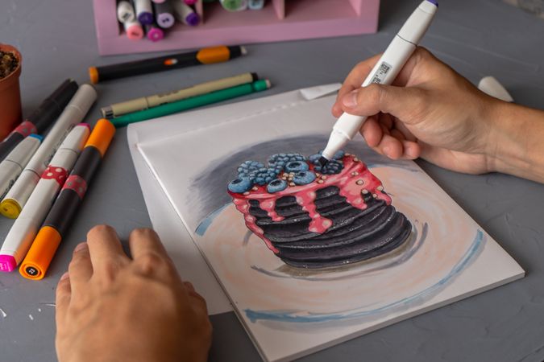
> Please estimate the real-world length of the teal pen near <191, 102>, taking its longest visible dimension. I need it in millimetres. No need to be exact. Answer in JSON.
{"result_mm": 138}
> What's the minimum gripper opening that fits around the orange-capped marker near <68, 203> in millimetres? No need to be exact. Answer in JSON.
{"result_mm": 16}
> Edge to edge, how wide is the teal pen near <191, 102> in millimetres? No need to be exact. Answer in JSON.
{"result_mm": 10}
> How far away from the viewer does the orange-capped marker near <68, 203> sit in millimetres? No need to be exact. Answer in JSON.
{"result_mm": 727}
